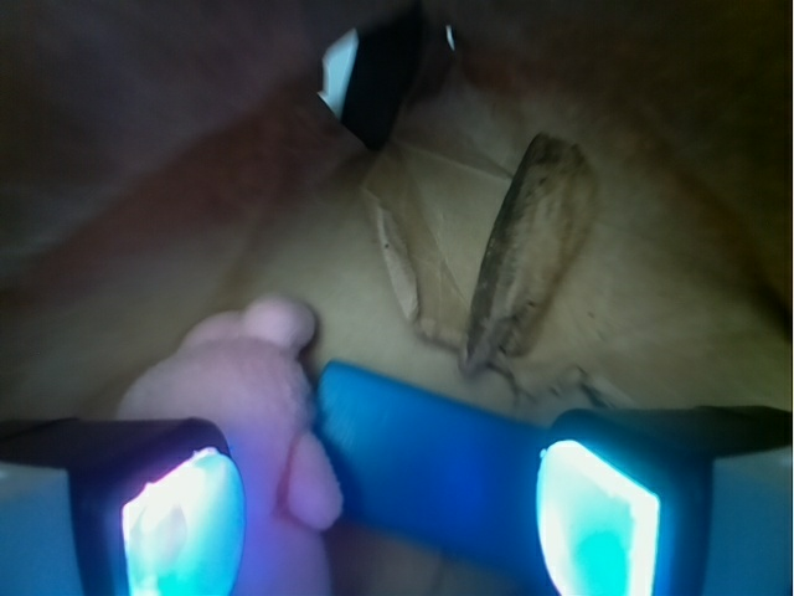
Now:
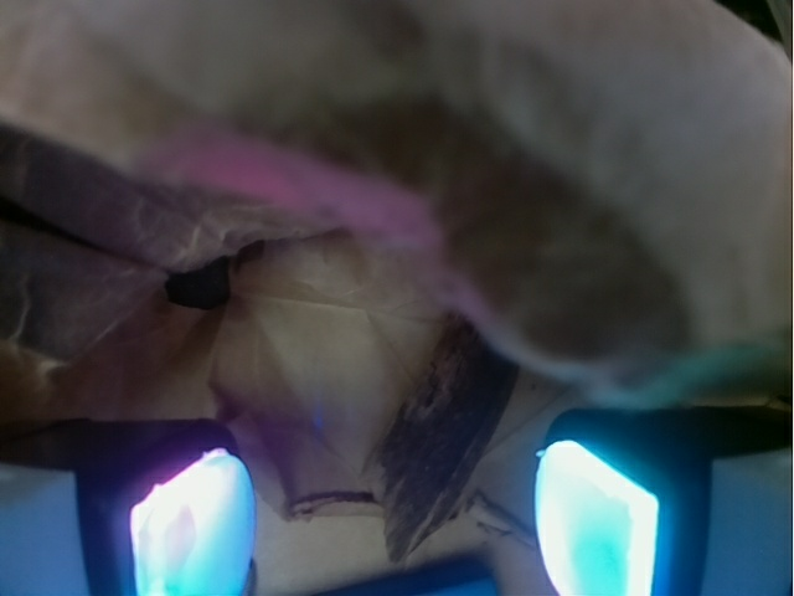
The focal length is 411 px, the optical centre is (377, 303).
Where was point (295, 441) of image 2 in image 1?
[427, 271]
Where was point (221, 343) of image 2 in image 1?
[374, 173]
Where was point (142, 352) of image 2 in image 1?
[298, 166]
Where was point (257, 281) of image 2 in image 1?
[419, 128]
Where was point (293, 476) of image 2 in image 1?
[421, 298]
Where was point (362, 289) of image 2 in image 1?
[516, 156]
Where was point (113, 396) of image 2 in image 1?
[264, 194]
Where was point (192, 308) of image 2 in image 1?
[353, 141]
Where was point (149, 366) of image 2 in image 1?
[300, 182]
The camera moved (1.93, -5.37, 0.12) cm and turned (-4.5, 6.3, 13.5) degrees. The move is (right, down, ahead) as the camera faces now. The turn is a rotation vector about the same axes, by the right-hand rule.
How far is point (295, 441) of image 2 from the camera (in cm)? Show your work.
Same point in image 1: (427, 271)
Lens distortion: small
Corrected for the turn = (427, 271) rotated by (4.5, -6.3, -13.5) degrees = (370, 233)
Shift in y = 233 - 441 = -208 px
Pixels from centre = 233 - 303 = -70 px
Depth = (focal length * move down - pixels from centre * move ahead) / shift = (411 * (-5.37) - (-70) * 0.12) / (-208) = (-2207.07 - (-8.4)) / (-208) = -2198.67 / (-208) = 10.6 cm
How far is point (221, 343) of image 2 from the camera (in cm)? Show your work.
Same point in image 1: (374, 173)
Lens distortion: small
Corrected for the turn = (374, 173) rotated by (4.5, -6.3, -13.5) degrees = (293, 145)
Shift in y = 145 - 343 = -198 px
Pixels from centre = 145 - 303 = -158 px
Depth = (focal length * move down - pixels from centre * move ahead) / shift = (411 * (-5.37) - (-158) * 0.12) / (-198) = (-2207.07 - (-18.96)) / (-198) = -2188.11 / (-198) = 11.1 cm
